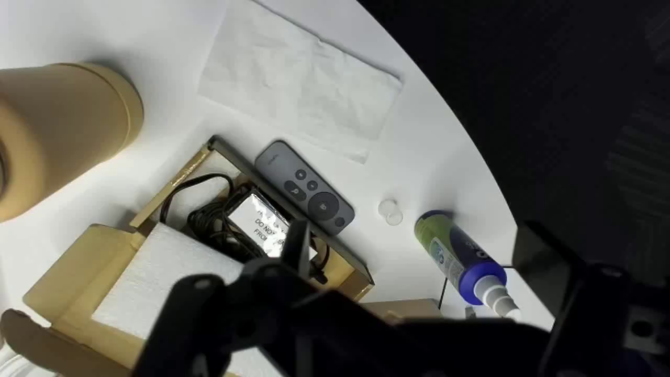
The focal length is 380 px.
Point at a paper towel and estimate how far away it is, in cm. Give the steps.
Location: (278, 74)
Edge pixels: (214, 42), (384, 119)
Span in pixels = √((384 - 214)² + (119 - 42)²) = 187 px
Real span ≈ 20.5 cm
Distance = focal length · real span / span in pixels = 380 · 20.5 / 187 = 41.7 cm
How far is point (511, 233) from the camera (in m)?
0.542
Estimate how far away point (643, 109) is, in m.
1.319
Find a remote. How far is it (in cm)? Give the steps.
Location: (282, 166)
Edge pixels: (265, 150), (345, 226)
Span in pixels = √((345 - 265)² + (226 - 150)²) = 110 px
Real span ≈ 13.8 cm
Distance = focal length · real span / span in pixels = 380 · 13.8 / 110 = 47.7 cm
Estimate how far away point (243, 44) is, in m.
0.404
